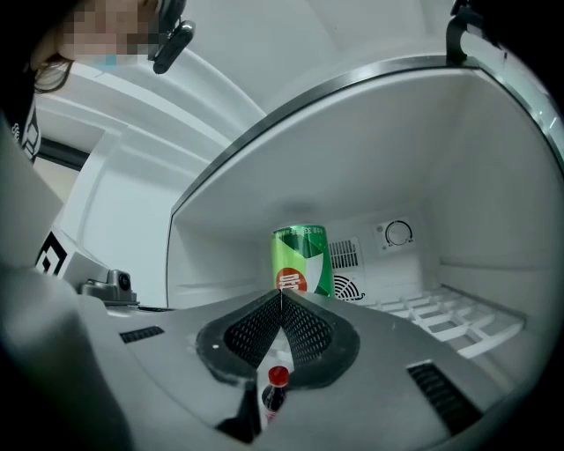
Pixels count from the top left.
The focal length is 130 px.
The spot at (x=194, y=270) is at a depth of 19.0 cm.
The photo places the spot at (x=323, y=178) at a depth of 11.7 cm.
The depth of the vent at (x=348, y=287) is 20.5 cm.
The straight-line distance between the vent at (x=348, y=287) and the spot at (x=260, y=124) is 25.6 cm.
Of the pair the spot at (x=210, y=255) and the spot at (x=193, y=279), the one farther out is the spot at (x=210, y=255).
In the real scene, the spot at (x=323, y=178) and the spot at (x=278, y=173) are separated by 4.3 cm, point to point.
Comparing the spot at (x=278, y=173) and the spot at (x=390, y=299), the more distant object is the spot at (x=390, y=299).
